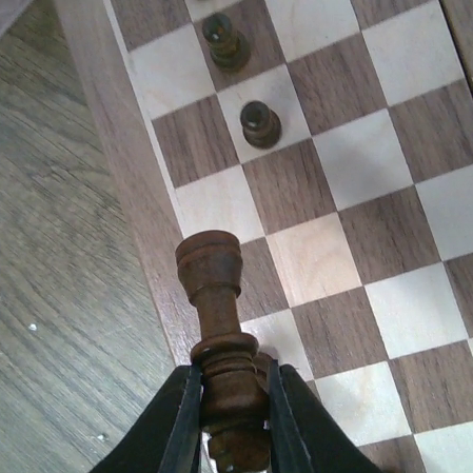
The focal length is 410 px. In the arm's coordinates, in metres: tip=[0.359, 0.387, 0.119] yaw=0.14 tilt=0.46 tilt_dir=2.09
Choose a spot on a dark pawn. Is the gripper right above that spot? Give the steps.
Dark pawn: pixel (230, 47)
Spot straight below the gripper: (265, 322)
Gap right in the image ≈ -0.012 m
Gap up in the image ≈ 0.104 m
Image right, in the arm's axes = (cos(yaw), sin(yaw)) = (cos(0.14), sin(0.14)) = (0.990, 0.140)
Image up, in the arm's axes = (-sin(yaw), cos(yaw)) = (-0.140, 0.990)
Move = gap right * image right + gap up * image up = -0.012 * (0.990, 0.140) + 0.104 * (-0.140, 0.990) = (-0.026, 0.101) m
New position = tip + move = (0.359, 0.387) + (-0.026, 0.101) = (0.333, 0.488) m
Length of the move = sqrt((-0.026)^2 + 0.101^2) = 0.104 m
Lined up (within 0.02 m)? 0.104 >= 0.02, so no
